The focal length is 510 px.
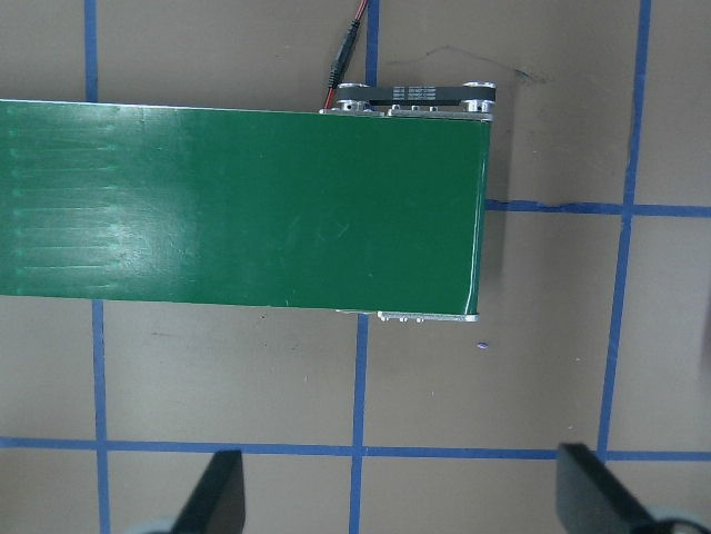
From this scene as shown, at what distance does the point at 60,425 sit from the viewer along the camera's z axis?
1.605 ft

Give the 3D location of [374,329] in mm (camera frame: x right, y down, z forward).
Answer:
(14, 60, 482)

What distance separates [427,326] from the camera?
0.483 metres

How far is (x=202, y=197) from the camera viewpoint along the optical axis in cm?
39.3

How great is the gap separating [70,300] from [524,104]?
0.449 meters

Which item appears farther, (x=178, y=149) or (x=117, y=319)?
(x=117, y=319)

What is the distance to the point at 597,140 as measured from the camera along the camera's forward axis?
1.514 ft

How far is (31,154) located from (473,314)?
361 millimetres

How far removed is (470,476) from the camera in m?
0.506

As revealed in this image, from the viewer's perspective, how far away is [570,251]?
475 mm

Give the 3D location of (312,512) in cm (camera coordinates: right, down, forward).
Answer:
(-4.7, 24.3, 50.8)

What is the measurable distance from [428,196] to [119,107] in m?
0.242

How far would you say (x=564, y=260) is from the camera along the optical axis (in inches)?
18.76

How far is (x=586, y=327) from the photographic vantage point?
486 millimetres

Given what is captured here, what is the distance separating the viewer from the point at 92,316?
1.559ft

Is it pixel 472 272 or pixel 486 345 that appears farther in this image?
pixel 486 345

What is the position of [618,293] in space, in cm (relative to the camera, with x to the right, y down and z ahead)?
(24.3, 2.5, 48.2)

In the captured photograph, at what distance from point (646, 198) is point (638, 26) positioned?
5.95 inches

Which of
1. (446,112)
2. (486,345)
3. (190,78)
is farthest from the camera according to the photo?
(486,345)

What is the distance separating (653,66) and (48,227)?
0.524 m

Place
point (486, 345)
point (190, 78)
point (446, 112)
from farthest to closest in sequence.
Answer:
point (486, 345) > point (190, 78) > point (446, 112)

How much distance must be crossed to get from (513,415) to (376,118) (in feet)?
1.018
